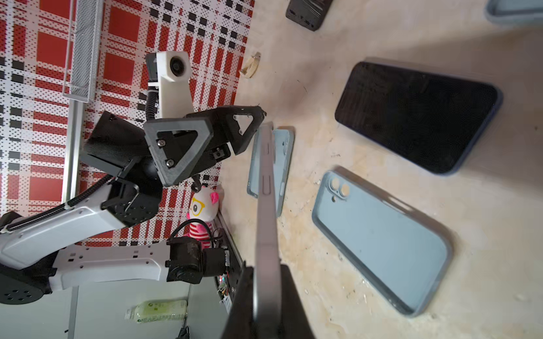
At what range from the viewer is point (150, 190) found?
33.0cm

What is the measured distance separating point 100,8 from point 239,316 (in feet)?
2.434

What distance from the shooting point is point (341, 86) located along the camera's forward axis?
297mm

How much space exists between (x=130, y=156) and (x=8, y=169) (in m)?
0.589

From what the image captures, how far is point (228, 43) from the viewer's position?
71.9cm

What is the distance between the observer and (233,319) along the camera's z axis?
0.067 meters

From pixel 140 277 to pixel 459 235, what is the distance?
1.723 ft

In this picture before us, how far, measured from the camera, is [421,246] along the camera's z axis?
0.194 meters

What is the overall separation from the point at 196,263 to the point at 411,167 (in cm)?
45.1

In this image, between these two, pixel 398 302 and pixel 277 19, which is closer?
pixel 398 302

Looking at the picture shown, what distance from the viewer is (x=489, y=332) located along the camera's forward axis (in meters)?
0.154

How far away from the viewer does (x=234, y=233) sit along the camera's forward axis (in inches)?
22.70

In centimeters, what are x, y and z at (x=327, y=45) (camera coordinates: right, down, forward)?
(8.6, -17.8, 33.2)

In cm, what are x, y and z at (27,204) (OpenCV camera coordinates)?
(-69.7, 9.3, 61.3)

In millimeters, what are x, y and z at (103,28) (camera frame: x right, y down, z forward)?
(-459, -360, 569)

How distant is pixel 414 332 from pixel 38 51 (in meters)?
0.887

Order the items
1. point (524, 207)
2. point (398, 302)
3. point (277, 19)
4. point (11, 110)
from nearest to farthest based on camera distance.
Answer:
point (524, 207)
point (398, 302)
point (277, 19)
point (11, 110)

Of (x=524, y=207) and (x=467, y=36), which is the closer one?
(x=524, y=207)

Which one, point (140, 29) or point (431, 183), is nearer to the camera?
point (431, 183)

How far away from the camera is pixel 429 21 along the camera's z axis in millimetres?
205

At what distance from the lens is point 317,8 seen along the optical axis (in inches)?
13.78

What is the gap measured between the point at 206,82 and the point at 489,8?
69.8cm

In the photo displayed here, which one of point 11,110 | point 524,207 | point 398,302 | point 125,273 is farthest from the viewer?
point 11,110
